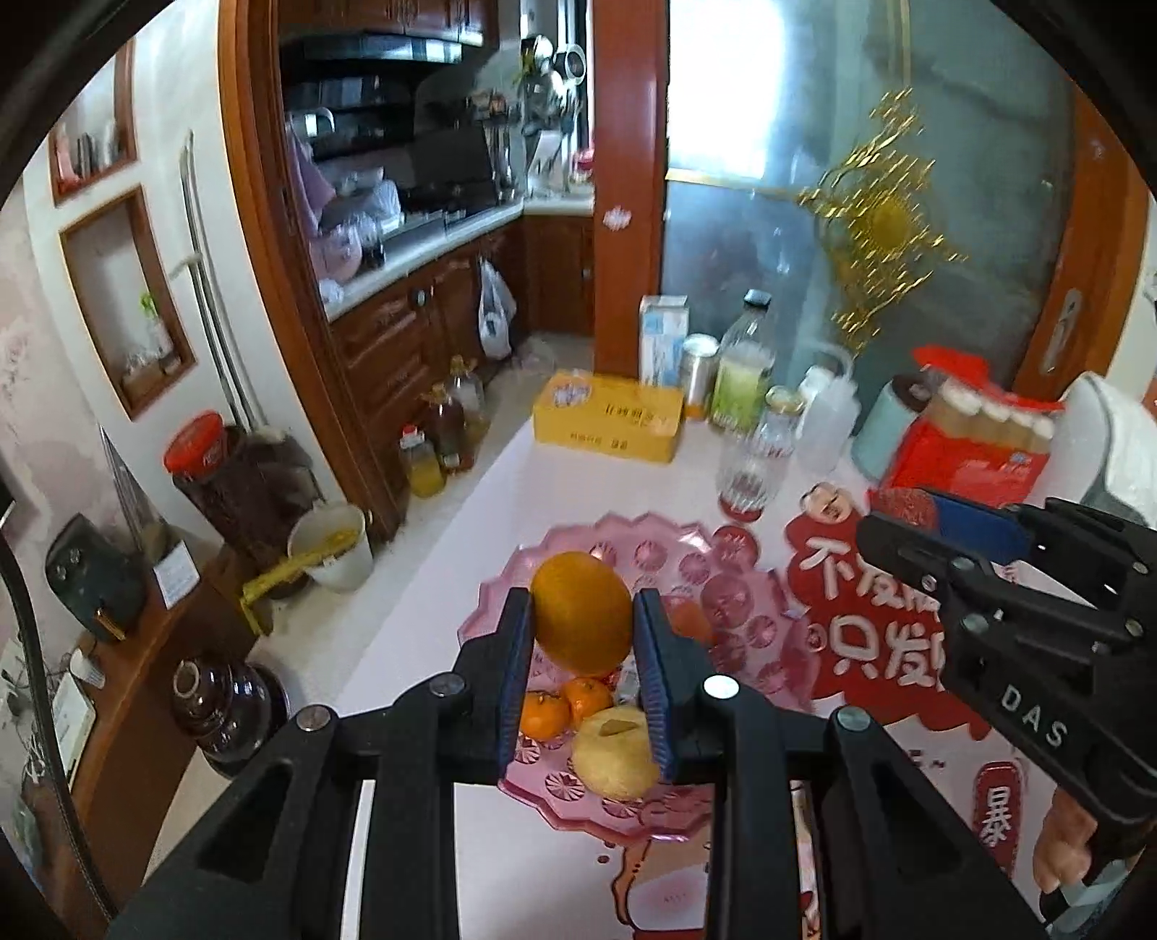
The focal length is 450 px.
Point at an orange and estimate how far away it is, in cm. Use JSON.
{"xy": [584, 621], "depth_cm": 11.3}
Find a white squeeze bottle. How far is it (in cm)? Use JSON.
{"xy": [829, 419], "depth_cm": 48.3}
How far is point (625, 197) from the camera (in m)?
0.48
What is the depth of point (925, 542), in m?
0.10
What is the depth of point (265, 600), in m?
1.13
